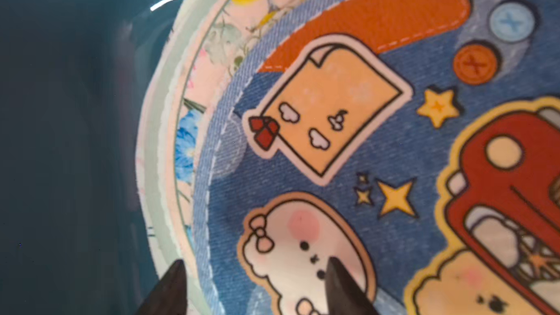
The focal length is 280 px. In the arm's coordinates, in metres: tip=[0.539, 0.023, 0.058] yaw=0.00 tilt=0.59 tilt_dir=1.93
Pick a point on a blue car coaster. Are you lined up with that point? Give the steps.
Blue car coaster: pixel (431, 148)
Where the gripper would land: (265, 264)
Gap right in the image ≈ 0.058 m
Gap up in the image ≈ 0.041 m
Image right, in the arm's axes = (cos(yaw), sin(yaw)) = (cos(0.00), sin(0.00)) = (1.000, 0.000)
Image up, in the arm's axes = (-sin(yaw), cos(yaw)) = (0.000, 1.000)
Move = gap right × image right + gap up × image up = 0.058 × (1.000, 0.000) + 0.041 × (0.000, 1.000) = (0.058, 0.041) m
New position = tip + move = (0.539, 0.023) + (0.058, 0.041) = (0.597, 0.064) m
Distance to move = √(0.058² + 0.041²) = 0.071 m
Lined up (within 0.02 m)? 0.071 ≥ 0.02, so no
